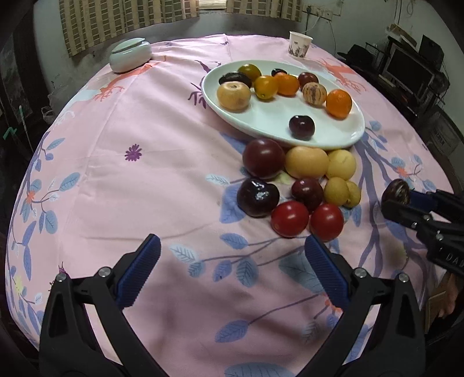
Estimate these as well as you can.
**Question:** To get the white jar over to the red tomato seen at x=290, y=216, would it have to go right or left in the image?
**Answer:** right

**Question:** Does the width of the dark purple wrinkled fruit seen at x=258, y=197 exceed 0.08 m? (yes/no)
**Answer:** no

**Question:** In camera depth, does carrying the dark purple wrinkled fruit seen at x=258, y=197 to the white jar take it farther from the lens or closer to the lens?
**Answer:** farther

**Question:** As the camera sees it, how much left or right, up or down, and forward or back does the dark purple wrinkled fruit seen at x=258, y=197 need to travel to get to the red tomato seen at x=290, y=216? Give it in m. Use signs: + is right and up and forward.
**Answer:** 0.025, -0.015, -0.011

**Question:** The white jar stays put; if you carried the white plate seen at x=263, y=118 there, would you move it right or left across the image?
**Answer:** left

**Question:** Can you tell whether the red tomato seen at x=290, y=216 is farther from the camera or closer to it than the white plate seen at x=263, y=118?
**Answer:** closer

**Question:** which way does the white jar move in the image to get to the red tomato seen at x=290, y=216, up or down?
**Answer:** down

